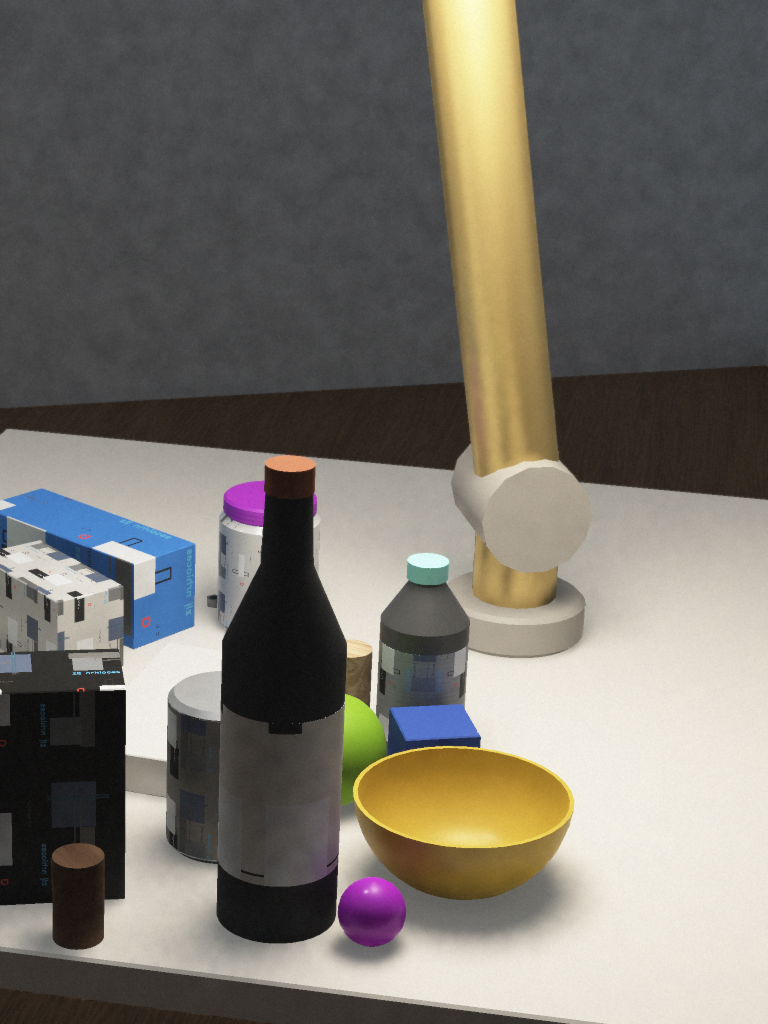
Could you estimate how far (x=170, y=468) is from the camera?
2.214 m

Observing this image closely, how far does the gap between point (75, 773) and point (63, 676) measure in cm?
6.1

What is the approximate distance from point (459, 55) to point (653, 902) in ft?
2.108

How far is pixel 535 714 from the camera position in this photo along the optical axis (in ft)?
5.581

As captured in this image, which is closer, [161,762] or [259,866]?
[259,866]

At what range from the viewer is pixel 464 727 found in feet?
5.079

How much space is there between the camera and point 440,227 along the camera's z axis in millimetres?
5266

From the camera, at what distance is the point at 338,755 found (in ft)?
4.429

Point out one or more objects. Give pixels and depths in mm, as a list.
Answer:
- cylinder (78, 896): 1338 mm
- bowl (464, 815): 1500 mm

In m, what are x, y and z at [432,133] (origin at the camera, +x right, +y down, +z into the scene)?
(0.114, -0.888, 5.180)

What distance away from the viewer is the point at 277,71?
5.008 m

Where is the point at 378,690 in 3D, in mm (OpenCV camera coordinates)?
(-4, 130, 1612)

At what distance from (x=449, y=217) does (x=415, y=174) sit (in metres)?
3.531

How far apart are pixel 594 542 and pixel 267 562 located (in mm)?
801

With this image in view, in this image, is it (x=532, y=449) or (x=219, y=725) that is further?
(x=532, y=449)

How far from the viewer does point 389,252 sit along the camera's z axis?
17.208ft

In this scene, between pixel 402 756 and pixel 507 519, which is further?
pixel 507 519

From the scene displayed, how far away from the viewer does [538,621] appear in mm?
1792
